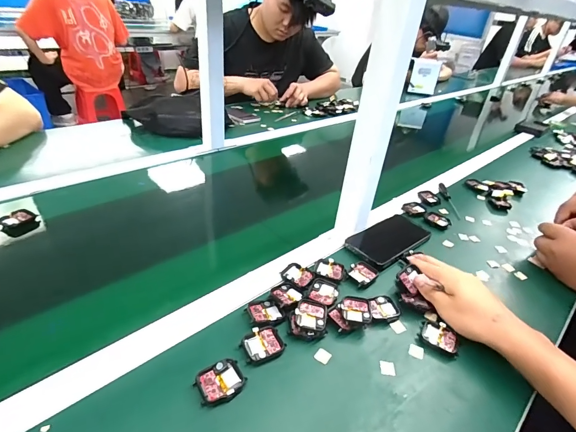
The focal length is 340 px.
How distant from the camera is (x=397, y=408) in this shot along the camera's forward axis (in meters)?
0.346

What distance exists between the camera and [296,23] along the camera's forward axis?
3.608 feet

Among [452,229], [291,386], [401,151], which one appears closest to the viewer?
[291,386]

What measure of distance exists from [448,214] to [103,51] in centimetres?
261.0

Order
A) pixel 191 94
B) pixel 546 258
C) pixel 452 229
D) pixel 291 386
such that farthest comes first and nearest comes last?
1. pixel 191 94
2. pixel 452 229
3. pixel 546 258
4. pixel 291 386

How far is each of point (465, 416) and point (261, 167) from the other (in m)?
1.191

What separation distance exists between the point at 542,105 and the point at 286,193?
1496mm

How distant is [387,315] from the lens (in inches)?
17.20

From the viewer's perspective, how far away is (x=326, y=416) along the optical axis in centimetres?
33.5

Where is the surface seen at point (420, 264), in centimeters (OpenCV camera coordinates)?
(19.2, 7.1, 48.9)

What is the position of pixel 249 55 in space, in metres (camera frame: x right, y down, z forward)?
(-0.144, -0.594, 1.247)

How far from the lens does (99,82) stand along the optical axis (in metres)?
2.400

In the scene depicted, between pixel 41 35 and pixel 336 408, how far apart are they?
9.302 feet

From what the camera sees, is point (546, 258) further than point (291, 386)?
Yes

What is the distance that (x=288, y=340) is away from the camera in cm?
39.7

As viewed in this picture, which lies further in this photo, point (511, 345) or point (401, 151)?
point (401, 151)

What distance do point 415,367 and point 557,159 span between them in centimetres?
94.5

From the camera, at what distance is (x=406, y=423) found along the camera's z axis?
0.336 metres

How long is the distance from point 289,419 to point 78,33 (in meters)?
2.754

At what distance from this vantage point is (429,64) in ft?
5.207

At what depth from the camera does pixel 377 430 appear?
12.88 inches

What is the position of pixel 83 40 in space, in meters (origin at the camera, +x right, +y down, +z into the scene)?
(-1.379, -1.177, 2.262)

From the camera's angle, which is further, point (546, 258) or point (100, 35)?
point (100, 35)
